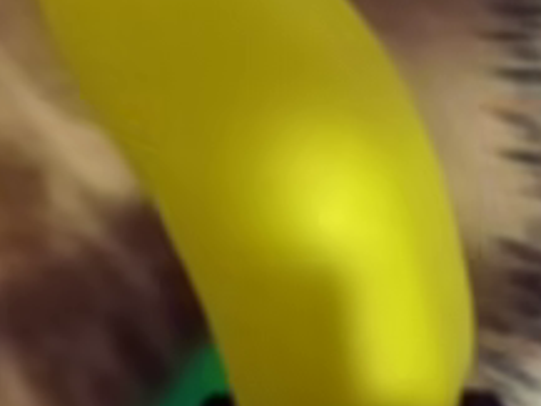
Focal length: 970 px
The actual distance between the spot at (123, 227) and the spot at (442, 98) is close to 9.5 centimeters.
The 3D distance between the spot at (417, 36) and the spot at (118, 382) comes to 12.7 centimeters.
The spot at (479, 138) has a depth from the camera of 26.7 centimeters.
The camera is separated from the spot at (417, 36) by 26.7 centimeters.
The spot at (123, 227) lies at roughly 26.5 centimeters from the camera.
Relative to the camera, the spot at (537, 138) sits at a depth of 26.7 centimeters.
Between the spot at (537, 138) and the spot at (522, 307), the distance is 4.8 centimeters.
